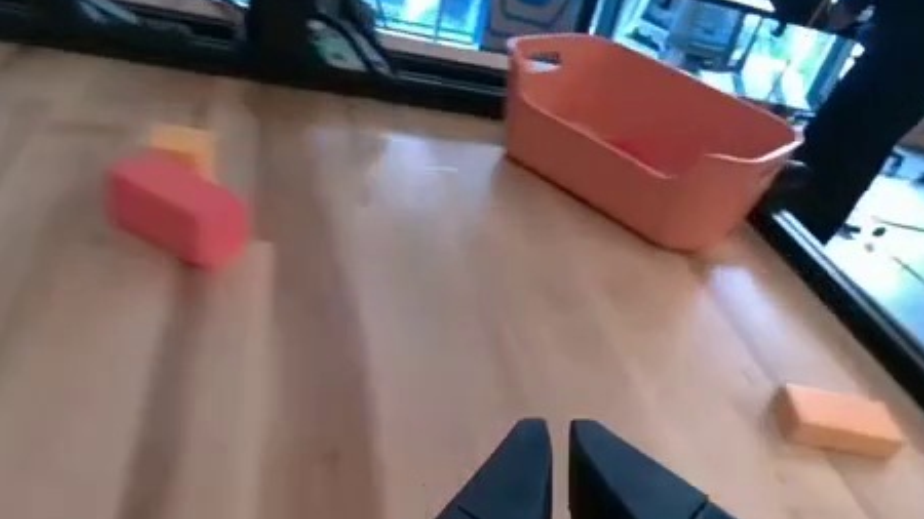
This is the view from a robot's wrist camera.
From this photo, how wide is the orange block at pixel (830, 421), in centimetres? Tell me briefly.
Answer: Around 3.1cm across.
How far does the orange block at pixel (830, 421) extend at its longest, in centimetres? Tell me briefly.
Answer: 6.5cm or so.
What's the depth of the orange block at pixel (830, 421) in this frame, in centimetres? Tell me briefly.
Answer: Somewhere near 33.2cm.
